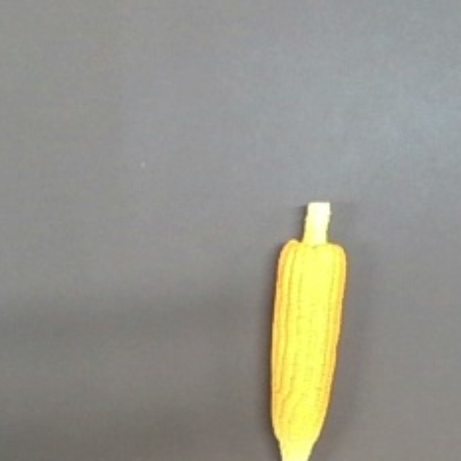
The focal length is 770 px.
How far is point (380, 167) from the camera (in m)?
0.579
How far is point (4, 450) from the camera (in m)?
0.624
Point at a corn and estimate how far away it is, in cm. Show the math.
Pixel: (314, 265)
Edges: (273, 335), (337, 341)
Apparent size = √((337 − 273)² + (341 − 335)²) = 64 px
Physical size ≈ 4.7 cm
Distance from the camera = focal length × physical size ÷ apparent size = 770 × 4.7 ÷ 64 = 56.5 cm
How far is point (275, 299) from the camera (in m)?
0.580
